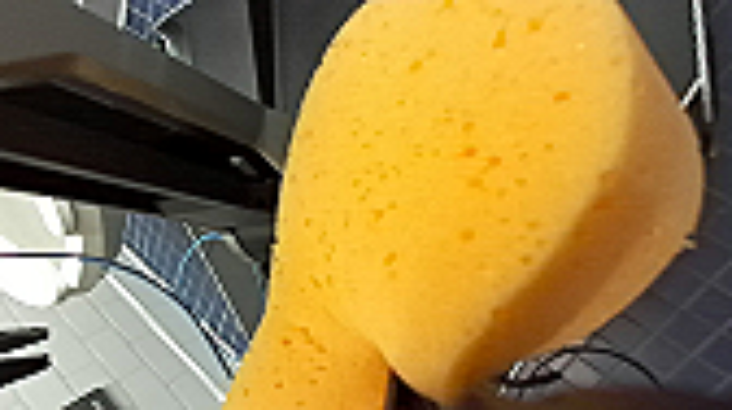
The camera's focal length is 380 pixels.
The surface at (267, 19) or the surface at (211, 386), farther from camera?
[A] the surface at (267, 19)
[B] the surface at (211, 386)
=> B
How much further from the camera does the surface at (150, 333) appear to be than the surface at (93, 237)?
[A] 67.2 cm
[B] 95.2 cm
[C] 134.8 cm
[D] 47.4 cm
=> D
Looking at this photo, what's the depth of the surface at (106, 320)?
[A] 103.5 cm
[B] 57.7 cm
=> A
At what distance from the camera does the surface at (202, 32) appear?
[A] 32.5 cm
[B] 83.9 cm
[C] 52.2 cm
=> C
